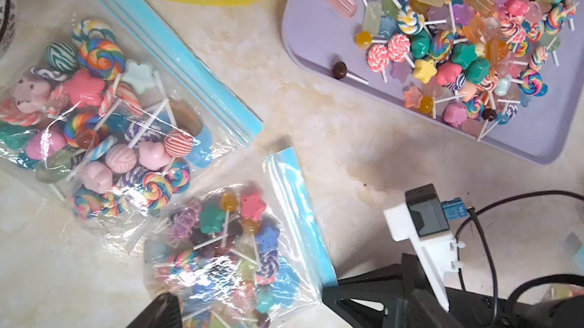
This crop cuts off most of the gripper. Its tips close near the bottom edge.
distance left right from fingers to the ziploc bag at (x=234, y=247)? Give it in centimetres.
4.6 centimetres left
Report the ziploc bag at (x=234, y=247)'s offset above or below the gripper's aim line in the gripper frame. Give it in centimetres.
10.0 centimetres down
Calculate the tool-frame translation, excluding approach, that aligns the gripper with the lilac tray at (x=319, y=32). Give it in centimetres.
2.8 centimetres right, 5.4 centimetres up
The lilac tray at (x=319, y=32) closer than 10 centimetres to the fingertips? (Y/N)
N
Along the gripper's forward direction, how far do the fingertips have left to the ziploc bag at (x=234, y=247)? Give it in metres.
0.129 metres
